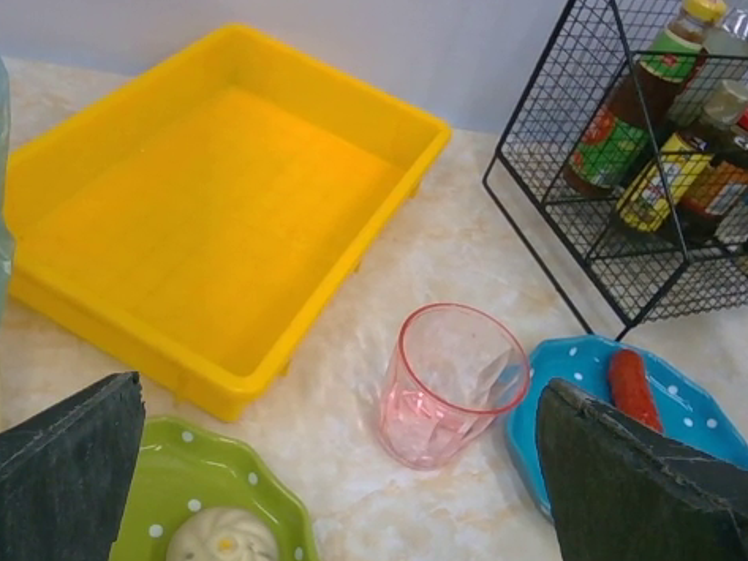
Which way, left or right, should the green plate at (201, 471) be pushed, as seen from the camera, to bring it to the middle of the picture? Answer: right
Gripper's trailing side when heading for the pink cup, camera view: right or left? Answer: left
